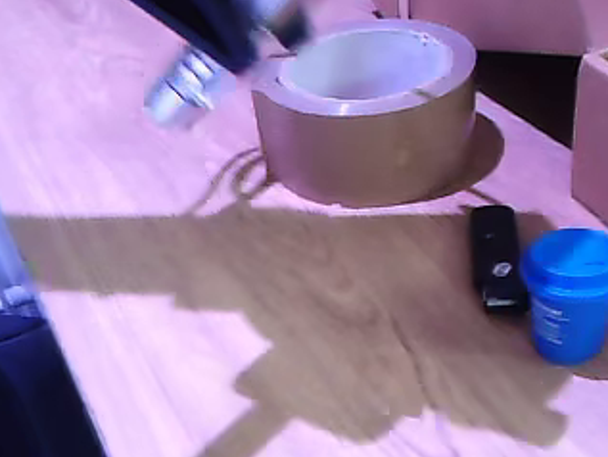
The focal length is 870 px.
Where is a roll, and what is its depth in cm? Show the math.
Location: (367, 106)
Edge pixels: (256, 116), (475, 110)
Size in the image = √((475 - 256)² + (116 - 110)²) = 219 px
Physical size ≈ 10.4 cm
Distance = focal length × physical size / size in the image = 870 × 10.4 / 219 = 41.3 cm
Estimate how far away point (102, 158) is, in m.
0.478
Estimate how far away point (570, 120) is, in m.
0.461
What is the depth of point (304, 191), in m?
0.425
